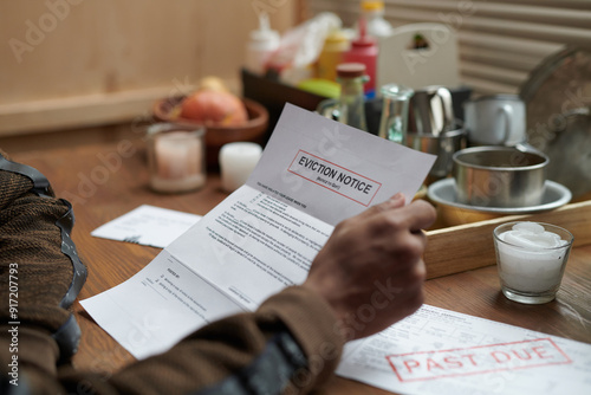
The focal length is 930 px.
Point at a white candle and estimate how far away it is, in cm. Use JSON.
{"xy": [531, 258], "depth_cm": 84.5}
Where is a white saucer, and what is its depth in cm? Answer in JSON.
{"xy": [547, 201], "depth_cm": 99.0}
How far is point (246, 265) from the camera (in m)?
0.823
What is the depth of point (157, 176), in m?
1.176
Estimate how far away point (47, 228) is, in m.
0.891
